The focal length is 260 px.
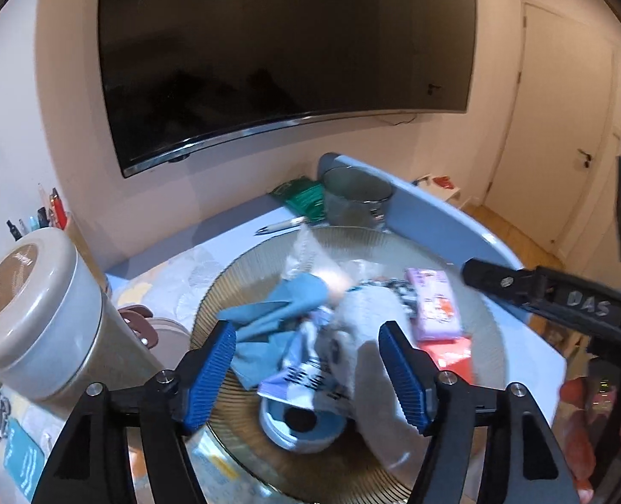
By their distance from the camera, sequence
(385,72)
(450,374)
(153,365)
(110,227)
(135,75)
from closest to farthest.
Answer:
(450,374) → (153,365) → (135,75) → (110,227) → (385,72)

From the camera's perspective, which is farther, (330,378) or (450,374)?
(330,378)

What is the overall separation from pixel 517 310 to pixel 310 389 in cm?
31.9

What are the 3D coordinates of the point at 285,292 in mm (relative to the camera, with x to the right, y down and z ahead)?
(-19, 30, 195)

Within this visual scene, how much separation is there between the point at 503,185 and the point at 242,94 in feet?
7.72

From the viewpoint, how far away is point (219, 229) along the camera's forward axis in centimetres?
38.7

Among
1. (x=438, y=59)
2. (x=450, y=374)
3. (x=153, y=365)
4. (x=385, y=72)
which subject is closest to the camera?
(x=450, y=374)

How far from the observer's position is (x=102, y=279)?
263 millimetres

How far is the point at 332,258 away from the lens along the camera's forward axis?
10.82 inches

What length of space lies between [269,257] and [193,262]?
0.13 m

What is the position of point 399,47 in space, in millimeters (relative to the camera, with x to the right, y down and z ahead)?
(159, -360, 336)

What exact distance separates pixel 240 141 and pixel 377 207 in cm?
23.1

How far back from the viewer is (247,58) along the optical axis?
0.688ft

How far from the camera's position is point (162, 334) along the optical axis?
0.17m

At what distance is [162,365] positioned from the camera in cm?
13.1

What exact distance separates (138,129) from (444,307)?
1.054 feet

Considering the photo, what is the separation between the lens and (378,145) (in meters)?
0.62

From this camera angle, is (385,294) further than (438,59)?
No

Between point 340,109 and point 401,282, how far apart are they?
257mm

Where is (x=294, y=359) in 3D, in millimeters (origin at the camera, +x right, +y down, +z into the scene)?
(-10, 74, 169)

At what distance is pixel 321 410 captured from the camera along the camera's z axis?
0.15 meters

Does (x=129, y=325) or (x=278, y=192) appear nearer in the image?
(x=129, y=325)

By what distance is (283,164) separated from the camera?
459mm
